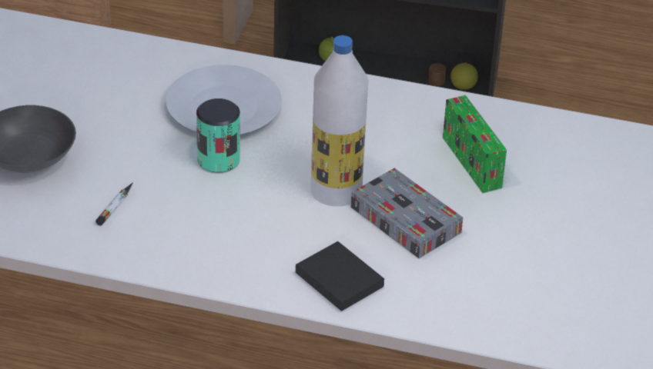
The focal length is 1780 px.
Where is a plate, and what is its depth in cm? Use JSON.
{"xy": [229, 85], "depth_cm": 323.3}
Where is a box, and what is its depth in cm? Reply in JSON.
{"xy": [474, 144], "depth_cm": 301.4}
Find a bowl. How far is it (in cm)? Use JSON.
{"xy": [34, 137], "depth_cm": 310.2}
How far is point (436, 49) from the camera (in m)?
4.387
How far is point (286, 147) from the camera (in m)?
3.111
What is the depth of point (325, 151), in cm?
292.5
